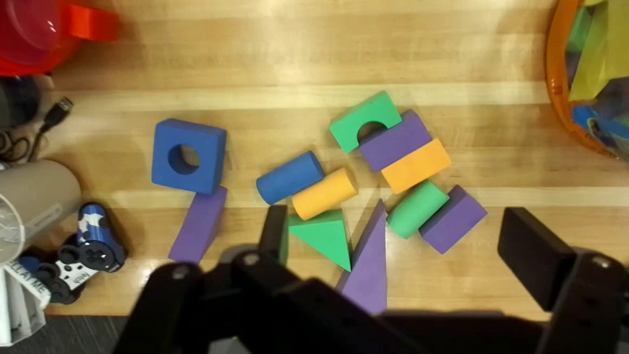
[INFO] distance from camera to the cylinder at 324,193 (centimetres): 45.9
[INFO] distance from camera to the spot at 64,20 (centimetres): 39.0
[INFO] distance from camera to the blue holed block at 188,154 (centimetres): 49.5
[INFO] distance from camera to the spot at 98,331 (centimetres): 184.6
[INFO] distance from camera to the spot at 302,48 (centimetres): 45.6
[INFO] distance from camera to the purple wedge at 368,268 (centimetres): 49.8
